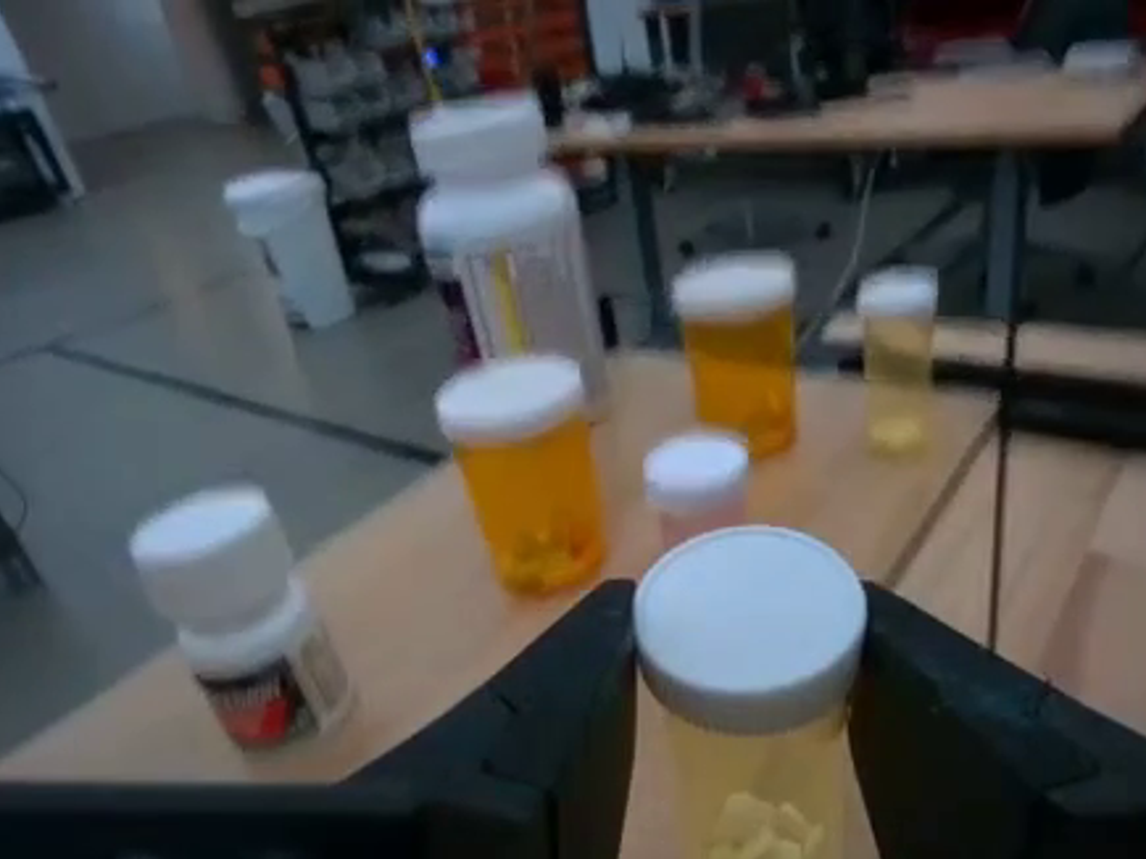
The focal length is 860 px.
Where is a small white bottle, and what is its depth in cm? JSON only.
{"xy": [209, 549], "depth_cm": 20.3}
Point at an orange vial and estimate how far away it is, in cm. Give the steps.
Position in the image: (731, 291)
Edges: (686, 355), (791, 355)
Apparent size = 791 - 686 = 105 px
Real size ≈ 4.0 cm
Distance from the camera = focal length * real size / apparent size = 860 * 4.0 / 105 = 32.8 cm
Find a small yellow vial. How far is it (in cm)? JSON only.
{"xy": [515, 404], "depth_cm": 25.0}
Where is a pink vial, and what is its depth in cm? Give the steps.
Position in the image: (696, 462)
Edges: (648, 500), (746, 467)
Apparent size = sqrt((746 - 648)^2 + (500 - 467)^2) = 103 px
Real size ≈ 2.5 cm
Distance from the camera = focal length * real size / apparent size = 860 * 2.5 / 103 = 20.9 cm
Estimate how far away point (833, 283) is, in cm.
309.4
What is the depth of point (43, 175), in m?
5.160
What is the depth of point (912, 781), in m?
0.082
